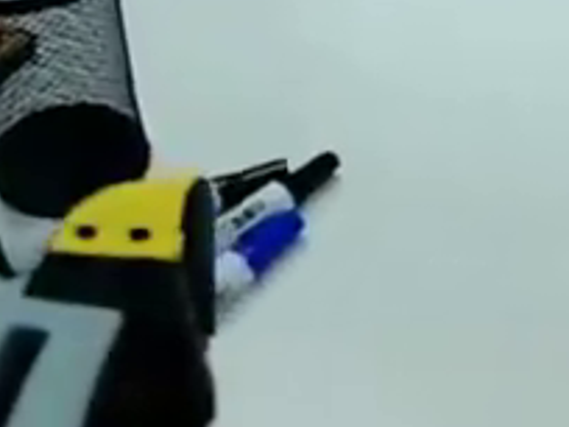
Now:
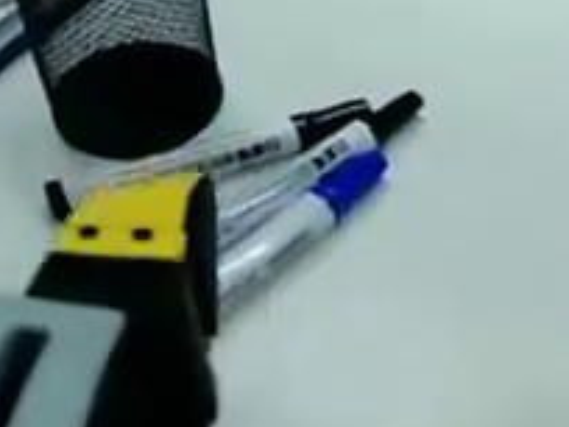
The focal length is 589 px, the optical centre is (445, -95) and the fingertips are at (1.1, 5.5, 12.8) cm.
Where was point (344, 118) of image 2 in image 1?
[263, 178]
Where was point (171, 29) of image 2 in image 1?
[98, 93]
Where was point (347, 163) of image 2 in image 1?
[264, 222]
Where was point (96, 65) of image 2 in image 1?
[29, 127]
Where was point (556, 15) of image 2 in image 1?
[480, 69]
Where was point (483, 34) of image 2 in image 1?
[407, 91]
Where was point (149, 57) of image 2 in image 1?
[78, 119]
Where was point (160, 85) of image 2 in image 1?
[89, 148]
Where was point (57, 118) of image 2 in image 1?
out of view
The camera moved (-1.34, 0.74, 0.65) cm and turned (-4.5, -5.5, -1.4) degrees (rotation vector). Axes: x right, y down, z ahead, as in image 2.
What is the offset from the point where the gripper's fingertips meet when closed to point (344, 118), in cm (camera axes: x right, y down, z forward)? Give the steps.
Same point in image 1: (263, 178)
Lens distortion: too large to triangulate
Depth ≈ 21.8 cm
Right of the camera ≈ -4.0 cm
Down from the camera ≈ 8.4 cm
Offset = (right, down, depth) − fingertips = (-4.0, 8.4, 21.8) − (1.1, 5.5, 12.8) = (-5.1, 2.9, 9.0) cm
If I closed now, would that point be between the fingertips? no
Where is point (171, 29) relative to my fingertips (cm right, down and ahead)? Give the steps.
Same point in image 1: (98, 93)
Lens distortion: too large to triangulate
Depth ≈ 19.2 cm
Right of the camera ≈ -9.9 cm
Down from the camera ≈ 4.5 cm
Offset = (right, down, depth) − fingertips = (-9.9, 4.5, 19.2) − (1.1, 5.5, 12.8) = (-11.0, -1.0, 6.4) cm
If I closed now, would that point be between the fingertips? no
